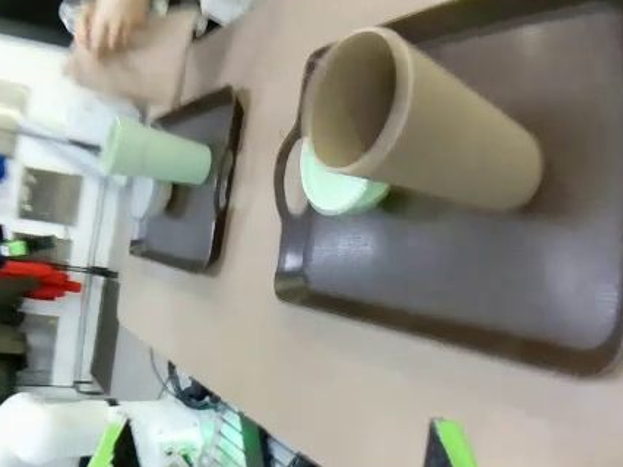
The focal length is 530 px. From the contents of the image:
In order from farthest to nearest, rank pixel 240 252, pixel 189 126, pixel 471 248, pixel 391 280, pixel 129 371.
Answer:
pixel 129 371
pixel 189 126
pixel 240 252
pixel 391 280
pixel 471 248

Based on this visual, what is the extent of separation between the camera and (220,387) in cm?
70.0

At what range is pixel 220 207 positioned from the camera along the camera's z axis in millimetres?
748

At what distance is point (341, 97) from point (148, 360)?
314.4 cm

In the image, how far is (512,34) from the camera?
0.396m

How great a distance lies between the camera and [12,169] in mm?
3708

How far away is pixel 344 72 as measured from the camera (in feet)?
1.065

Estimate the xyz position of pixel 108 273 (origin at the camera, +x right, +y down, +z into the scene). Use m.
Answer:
(-1.672, 0.310, 4.162)

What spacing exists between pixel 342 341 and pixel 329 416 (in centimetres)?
7.9

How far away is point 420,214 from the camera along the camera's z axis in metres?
0.458

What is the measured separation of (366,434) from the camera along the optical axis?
46.9cm

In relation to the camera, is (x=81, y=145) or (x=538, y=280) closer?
(x=538, y=280)

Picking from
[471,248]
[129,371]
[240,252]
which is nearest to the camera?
[471,248]

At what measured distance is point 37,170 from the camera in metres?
3.835

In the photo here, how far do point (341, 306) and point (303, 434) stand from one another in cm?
15.3

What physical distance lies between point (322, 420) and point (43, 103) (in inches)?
162.33

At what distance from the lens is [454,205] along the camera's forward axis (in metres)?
0.428

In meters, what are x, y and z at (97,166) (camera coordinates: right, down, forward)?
(-1.761, -0.582, 4.133)

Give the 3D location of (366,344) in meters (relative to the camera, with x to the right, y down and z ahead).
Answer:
(0.052, 0.104, 0.491)

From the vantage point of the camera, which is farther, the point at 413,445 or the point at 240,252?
the point at 240,252

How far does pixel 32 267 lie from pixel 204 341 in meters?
3.670

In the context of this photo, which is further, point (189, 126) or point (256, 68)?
point (189, 126)

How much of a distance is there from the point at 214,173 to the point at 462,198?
0.521 meters
